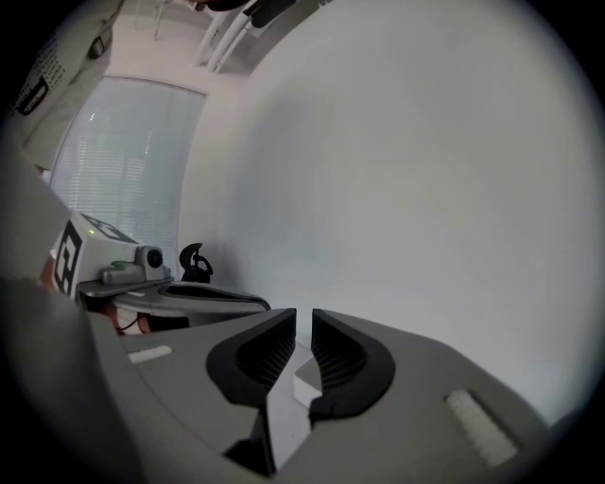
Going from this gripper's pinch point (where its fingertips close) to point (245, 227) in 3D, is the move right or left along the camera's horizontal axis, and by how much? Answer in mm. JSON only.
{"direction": "left", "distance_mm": 248}

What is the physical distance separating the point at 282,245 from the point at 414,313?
0.355 m

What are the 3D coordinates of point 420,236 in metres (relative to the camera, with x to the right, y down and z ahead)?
(0.178, -0.004, 0.181)

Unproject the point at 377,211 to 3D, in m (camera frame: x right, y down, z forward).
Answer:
(0.129, -0.049, 0.229)

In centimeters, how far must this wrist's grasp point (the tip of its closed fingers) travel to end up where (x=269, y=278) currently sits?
38.7

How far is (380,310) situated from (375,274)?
0.069m

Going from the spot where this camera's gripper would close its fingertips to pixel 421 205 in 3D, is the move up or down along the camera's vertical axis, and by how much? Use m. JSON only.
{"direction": "up", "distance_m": 0.104}

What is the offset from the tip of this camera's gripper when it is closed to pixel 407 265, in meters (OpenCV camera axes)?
(0.174, -0.012, 0.089)

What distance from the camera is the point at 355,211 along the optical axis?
0.847 feet

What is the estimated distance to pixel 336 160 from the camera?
282 mm

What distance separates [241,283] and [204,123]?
122.8 centimetres

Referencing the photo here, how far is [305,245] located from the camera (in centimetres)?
35.2

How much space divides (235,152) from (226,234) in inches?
19.81

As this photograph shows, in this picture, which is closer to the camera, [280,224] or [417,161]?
[417,161]

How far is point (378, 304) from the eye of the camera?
22.9cm

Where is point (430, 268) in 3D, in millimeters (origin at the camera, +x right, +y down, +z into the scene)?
(192, 45, 170)

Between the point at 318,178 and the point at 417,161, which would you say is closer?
the point at 417,161

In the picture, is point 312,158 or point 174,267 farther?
point 174,267

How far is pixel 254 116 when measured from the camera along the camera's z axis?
1.939ft

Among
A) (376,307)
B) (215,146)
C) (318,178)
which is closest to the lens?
(376,307)

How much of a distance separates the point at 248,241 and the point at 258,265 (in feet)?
0.416

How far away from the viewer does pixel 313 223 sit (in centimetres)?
33.3

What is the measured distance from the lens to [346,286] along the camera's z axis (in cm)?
27.6

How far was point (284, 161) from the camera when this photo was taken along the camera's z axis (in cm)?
40.8

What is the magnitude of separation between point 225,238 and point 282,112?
714mm

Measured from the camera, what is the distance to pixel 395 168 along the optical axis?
20.0cm

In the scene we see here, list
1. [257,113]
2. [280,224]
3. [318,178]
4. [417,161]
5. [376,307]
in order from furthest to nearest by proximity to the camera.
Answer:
1. [257,113]
2. [280,224]
3. [318,178]
4. [376,307]
5. [417,161]
